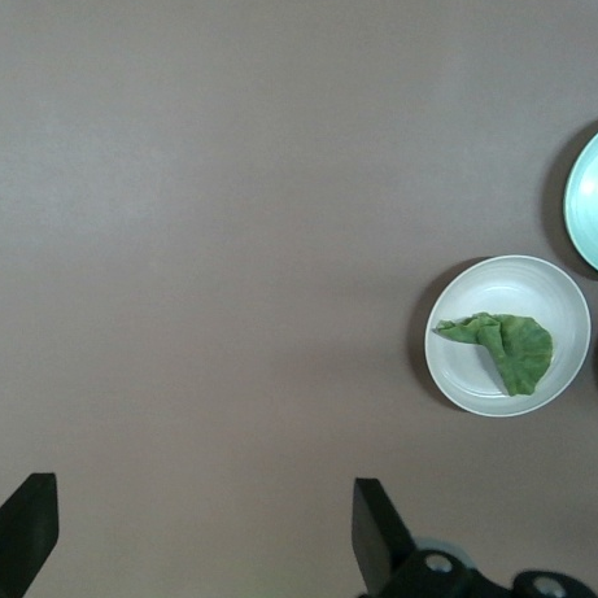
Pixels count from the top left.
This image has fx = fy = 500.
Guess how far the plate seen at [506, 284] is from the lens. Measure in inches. roughly 23.6 inches
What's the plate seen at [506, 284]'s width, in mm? roughly 197 millimeters
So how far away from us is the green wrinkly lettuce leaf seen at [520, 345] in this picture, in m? roughly 0.599 meters
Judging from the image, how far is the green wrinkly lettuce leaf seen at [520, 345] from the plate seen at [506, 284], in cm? roughly 7.5 centimeters
